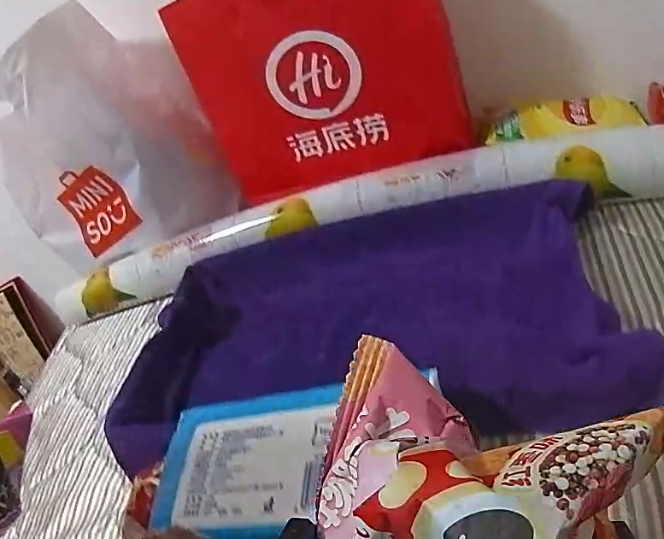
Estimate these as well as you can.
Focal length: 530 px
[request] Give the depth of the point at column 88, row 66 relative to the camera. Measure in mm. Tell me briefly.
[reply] It's 452 mm away.
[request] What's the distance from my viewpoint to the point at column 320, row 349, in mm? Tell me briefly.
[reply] About 380 mm from the camera.
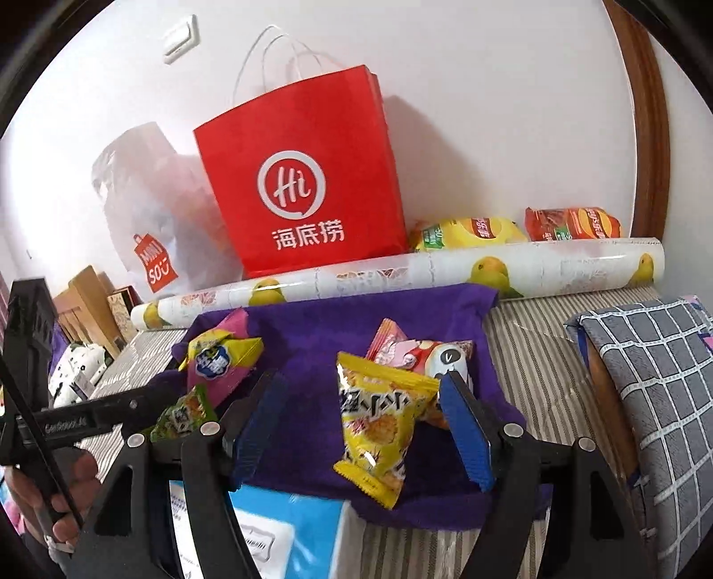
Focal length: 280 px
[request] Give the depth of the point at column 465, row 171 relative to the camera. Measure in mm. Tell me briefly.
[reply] It's 352 mm away.
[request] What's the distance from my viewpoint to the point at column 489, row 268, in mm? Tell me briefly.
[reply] About 254 mm from the camera.
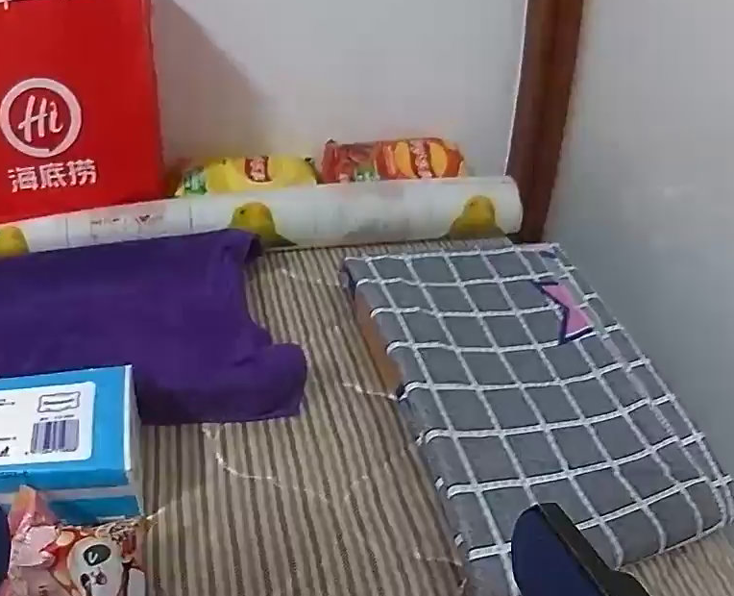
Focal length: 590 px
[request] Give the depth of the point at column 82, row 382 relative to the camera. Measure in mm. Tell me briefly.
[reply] It's 342 mm away.
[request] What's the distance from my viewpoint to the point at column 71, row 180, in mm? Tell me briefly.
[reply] About 538 mm from the camera.
